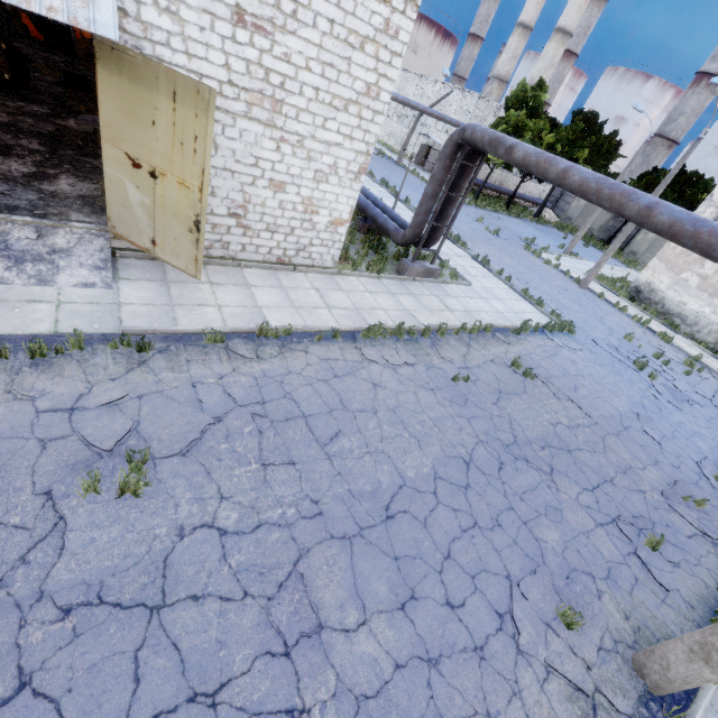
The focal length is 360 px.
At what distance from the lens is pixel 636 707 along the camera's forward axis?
4.95 m

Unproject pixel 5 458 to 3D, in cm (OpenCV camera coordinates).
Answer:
(-463, 130, 469)

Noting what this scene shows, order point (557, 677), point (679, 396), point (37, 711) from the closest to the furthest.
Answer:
point (37, 711), point (557, 677), point (679, 396)

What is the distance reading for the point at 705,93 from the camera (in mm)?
69688

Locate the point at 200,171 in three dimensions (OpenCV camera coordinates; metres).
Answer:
(-3.14, -3.72, 7.11)

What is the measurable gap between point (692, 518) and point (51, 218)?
16.8 m

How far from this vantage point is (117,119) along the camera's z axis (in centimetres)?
723

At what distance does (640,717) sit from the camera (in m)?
4.86

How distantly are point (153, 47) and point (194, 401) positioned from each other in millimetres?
7008

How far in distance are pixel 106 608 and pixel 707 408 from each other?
1943 cm

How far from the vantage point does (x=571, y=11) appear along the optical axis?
44688 millimetres

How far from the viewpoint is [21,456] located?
4777 mm

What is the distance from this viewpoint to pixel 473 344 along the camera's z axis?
1164 centimetres

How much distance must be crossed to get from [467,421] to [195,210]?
301 inches

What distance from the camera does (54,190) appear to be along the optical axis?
32.0 feet

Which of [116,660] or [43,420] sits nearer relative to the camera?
[116,660]

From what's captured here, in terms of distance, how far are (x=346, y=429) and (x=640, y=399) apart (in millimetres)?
11641

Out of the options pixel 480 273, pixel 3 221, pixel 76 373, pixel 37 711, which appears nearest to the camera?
pixel 37 711

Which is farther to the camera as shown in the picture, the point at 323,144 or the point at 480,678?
the point at 323,144

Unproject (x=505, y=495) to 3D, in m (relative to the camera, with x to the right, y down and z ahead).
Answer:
(2.90, 2.70, 7.12)

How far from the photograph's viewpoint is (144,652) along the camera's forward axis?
375cm

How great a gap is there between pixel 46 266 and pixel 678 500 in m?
15.5
